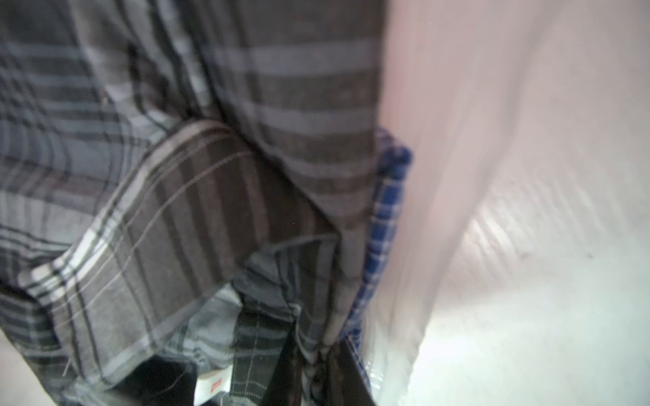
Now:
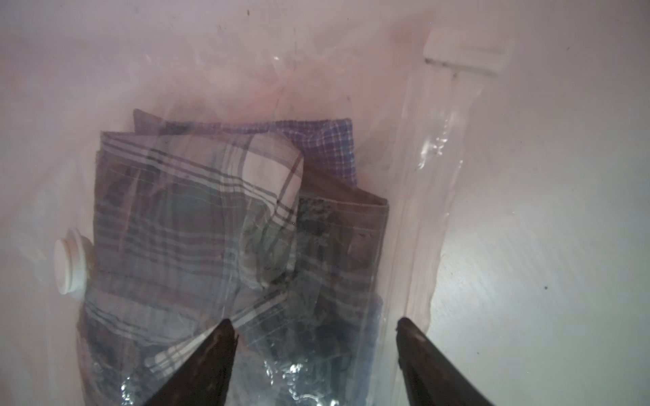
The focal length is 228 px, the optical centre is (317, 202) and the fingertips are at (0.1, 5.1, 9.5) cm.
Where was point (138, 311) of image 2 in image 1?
[8, 204]
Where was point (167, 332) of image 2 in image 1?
[49, 233]
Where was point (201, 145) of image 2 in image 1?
out of view
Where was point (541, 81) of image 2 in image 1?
out of view
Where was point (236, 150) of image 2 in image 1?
out of view
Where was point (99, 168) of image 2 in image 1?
out of view
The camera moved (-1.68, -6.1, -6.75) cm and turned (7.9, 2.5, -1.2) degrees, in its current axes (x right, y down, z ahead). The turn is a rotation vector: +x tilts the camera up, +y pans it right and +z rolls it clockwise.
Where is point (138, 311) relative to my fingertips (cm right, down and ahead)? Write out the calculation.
Same point in image 1: (8, 204)
Lens distortion: small
With the camera's turn undone = (8, 204) rotated by (-7.9, -2.5, 1.2) degrees = (-25, 230)
Parallax in x = -25 - 138 = -163 px
Pixels from centre = -25 - 317 = -342 px
Depth = (focal length · move right - pixels from centre · move ahead) / parallax = (228 · (-1.68) - (-342) · (-6.75)) / (-163) = (-383.04 - 2308.5) / (-163) = -2691.54 / (-163) = 16.5 cm
Right of the camera ≈ -13.0 cm
Down from the camera ≈ 7.3 cm
Offset = (right, down, depth) - fingertips = (-13.0, 7.3, 16.5) - (0.1, 5.1, 9.5) = (-13.1, 2.2, 7.0) cm
Between the fingers? no
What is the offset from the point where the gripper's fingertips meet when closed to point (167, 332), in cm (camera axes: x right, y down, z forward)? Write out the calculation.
Same point in image 1: (49, 233)
Lens distortion: small
With the camera's turn undone = (49, 233) rotated by (-7.9, -2.5, 1.2) degrees = (15, 262)
Parallax in x = 15 - 167 = -152 px
Pixels from centre = 15 - 317 = -302 px
Depth = (focal length · move right - pixels from centre · move ahead) / parallax = (228 · (-1.68) - (-302) · (-6.75)) / (-152) = (-383.04 - 2038.5) / (-152) = -2421.54 / (-152) = 15.9 cm
Right of the camera ≈ -10.5 cm
Down from the camera ≈ 8.4 cm
Offset = (right, down, depth) - fingertips = (-10.5, 8.4, 15.9) - (0.1, 5.1, 9.5) = (-10.6, 3.3, 6.4) cm
Between the fingers? no
